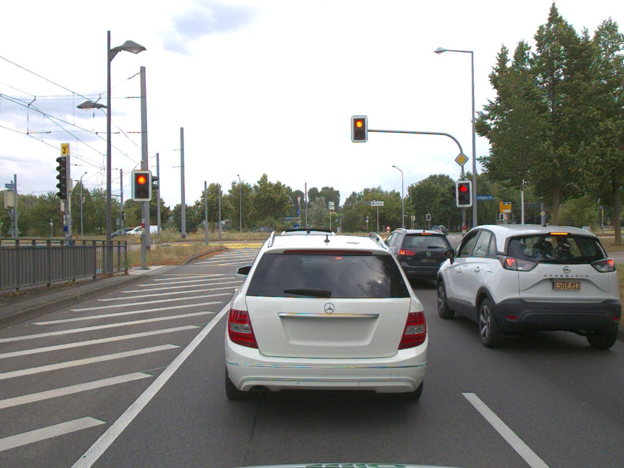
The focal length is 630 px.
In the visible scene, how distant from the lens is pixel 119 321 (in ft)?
33.0

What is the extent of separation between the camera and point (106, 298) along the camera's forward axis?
13.4 m

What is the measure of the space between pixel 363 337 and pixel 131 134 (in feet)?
90.9

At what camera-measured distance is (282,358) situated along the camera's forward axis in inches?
188

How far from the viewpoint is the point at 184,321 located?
1010 cm

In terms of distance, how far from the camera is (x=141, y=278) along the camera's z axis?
1735 centimetres

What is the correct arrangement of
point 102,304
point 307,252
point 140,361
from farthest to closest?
point 102,304 → point 140,361 → point 307,252

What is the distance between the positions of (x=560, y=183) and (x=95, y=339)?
30.4 m

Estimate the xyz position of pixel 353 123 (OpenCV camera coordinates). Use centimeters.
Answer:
(164, -412, 2472)

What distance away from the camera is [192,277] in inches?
729

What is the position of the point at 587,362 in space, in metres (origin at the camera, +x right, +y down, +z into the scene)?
(3.24, 1.44, 7.36)

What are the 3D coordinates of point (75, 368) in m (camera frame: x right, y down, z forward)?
(-2.54, 1.37, 6.82)

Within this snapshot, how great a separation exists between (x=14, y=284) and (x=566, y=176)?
1063 inches

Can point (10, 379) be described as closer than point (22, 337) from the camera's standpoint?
Yes

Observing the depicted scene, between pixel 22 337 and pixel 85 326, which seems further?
pixel 85 326

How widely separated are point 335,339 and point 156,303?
27.6 ft

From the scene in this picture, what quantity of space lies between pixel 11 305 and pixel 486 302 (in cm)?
786

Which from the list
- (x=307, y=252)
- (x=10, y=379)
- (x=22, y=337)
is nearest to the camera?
(x=307, y=252)

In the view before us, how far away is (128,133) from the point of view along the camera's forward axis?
30.4 m

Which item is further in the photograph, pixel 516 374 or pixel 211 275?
pixel 211 275

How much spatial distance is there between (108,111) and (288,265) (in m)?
13.9

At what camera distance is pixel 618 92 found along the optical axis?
124ft

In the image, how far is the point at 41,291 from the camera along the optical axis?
1216 centimetres
